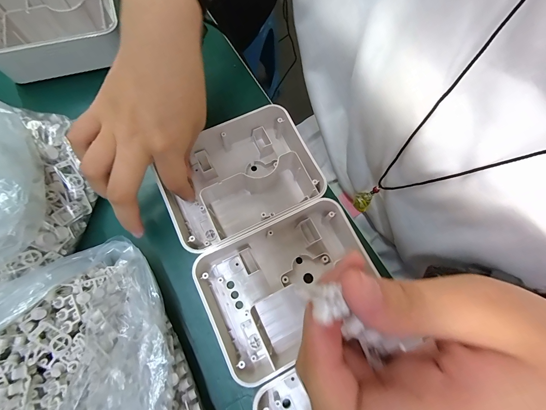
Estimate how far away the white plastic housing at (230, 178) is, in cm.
24.9
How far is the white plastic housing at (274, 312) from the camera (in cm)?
22.2
